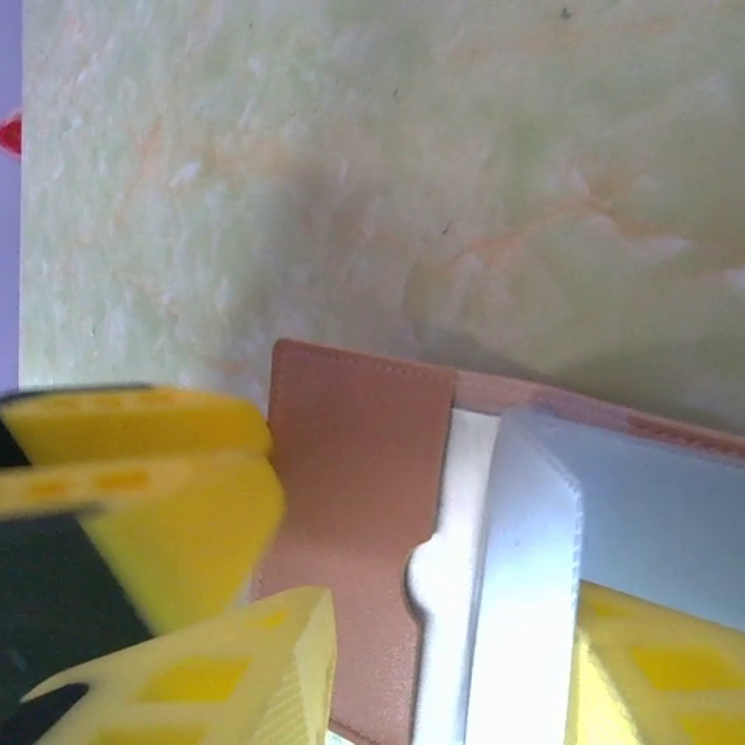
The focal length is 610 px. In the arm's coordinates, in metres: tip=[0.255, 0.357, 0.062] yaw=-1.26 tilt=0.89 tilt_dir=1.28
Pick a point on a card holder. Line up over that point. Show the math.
Card holder: at (353, 450)
Where the gripper would land: (576, 557)
Error right in the image ≈ -0.066 m
Error up in the image ≈ 0.018 m
Image right, in the arm's axes = (cos(yaw), sin(yaw)) = (cos(-1.26), sin(-1.26)) = (0.306, -0.952)
Image up, in the arm's axes = (-sin(yaw), cos(yaw)) = (0.952, 0.306)
Move = error right × image right + error up × image up = -0.066 × (0.306, -0.952) + 0.018 × (0.952, 0.306) = (-0.003, 0.068) m
Goal = tip + move = (0.255, 0.357) + (-0.003, 0.068) = (0.252, 0.425) m
Distance to move = √((-0.003)² + 0.068²) = 0.068 m
Lined up before moving (within 0.02 m)? 0.068 ≥ 0.02, so no
